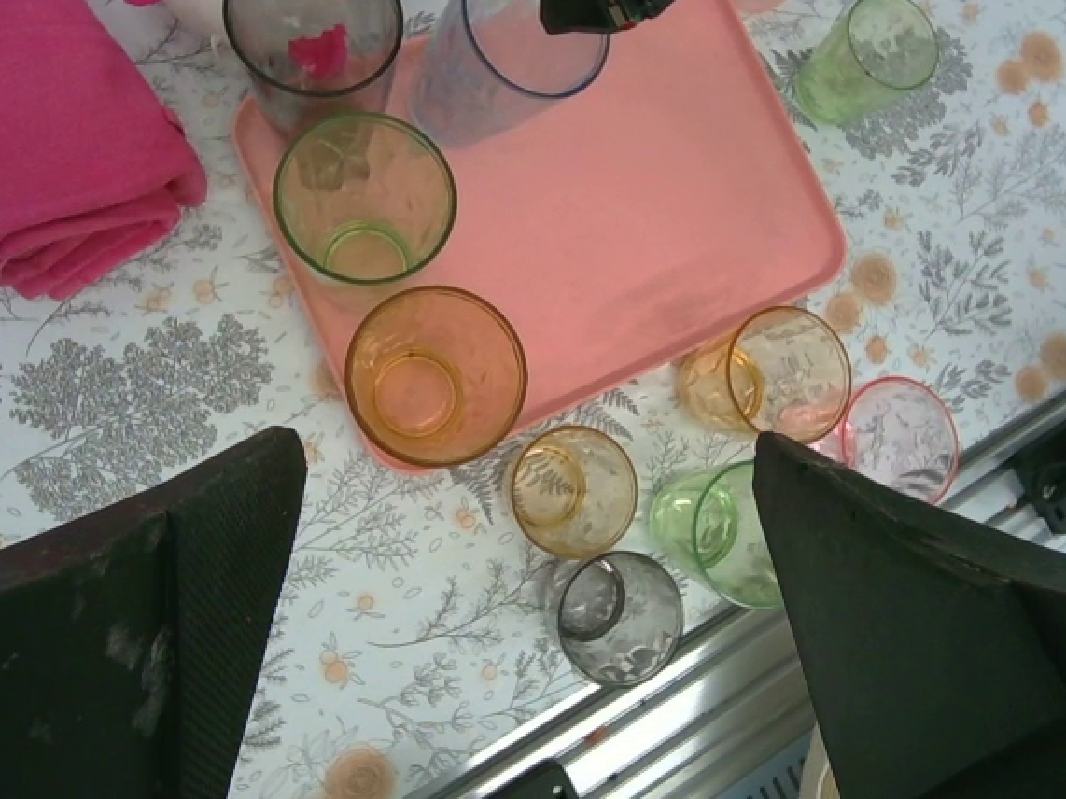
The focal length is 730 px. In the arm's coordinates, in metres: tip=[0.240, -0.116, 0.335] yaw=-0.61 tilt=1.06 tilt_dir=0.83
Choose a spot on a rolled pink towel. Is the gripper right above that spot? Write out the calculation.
Rolled pink towel: at (42, 111)
Going straight down, the gripper lands at: (439, 467)
Gap right in the picture ≈ -0.206 m
Gap up in the picture ≈ 0.184 m
Picture right, in the arm's axes = (cos(yaw), sin(yaw)) = (cos(-0.61), sin(-0.61)) = (0.820, -0.573)
Picture up, in the arm's axes = (-sin(yaw), cos(yaw)) = (0.573, 0.820)
Move = gap right × picture right + gap up × picture up = -0.206 × (0.820, -0.573) + 0.184 × (0.573, 0.820) = (-0.063, 0.269) m
Target = tip + move = (0.240, -0.116) + (-0.063, 0.269) = (0.177, 0.153) m
Length of the move = √((-0.063)² + 0.269²) = 0.276 m
Lined up (within 0.02 m)? 0.276 ≥ 0.02, so no
